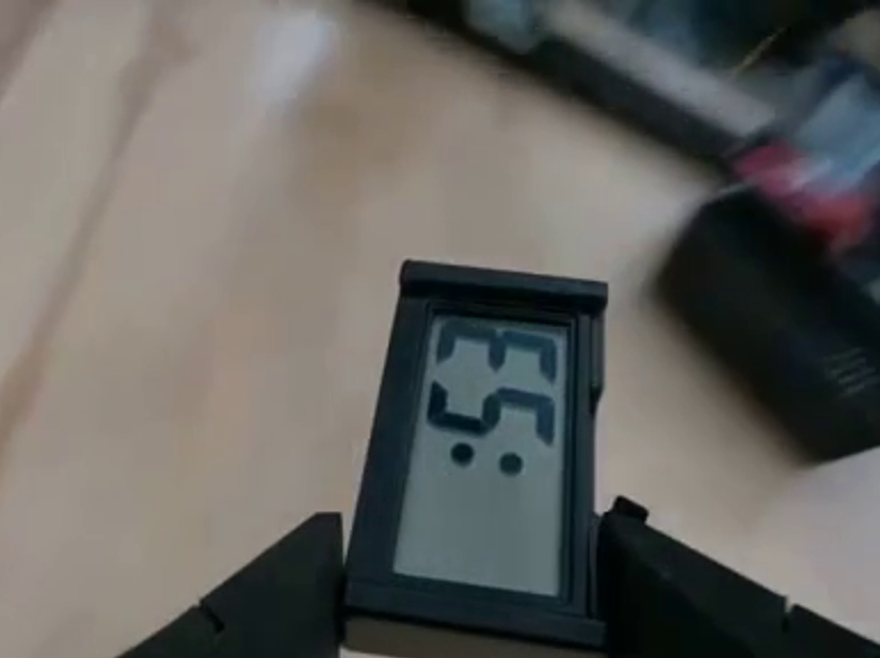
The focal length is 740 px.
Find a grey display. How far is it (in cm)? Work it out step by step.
Position in the image: (488, 453)
Edges: (412, 445), (562, 461)
Apparent size = sqrt((562 - 412)^2 + (461 - 445)^2) = 151 px
True size: about 2.2 cm
Depth = focal length * true size / apparent size = 740 * 2.2 / 151 = 10.8 cm
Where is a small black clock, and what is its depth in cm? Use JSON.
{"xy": [467, 595], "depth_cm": 9.4}
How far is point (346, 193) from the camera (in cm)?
31.4
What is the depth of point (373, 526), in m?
0.098
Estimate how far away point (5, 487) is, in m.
0.183
